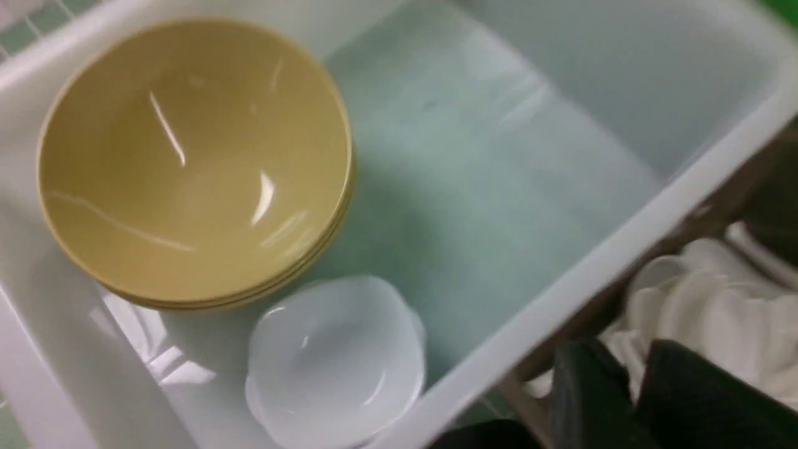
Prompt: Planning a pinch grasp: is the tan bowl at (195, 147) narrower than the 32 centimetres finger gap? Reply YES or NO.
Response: YES

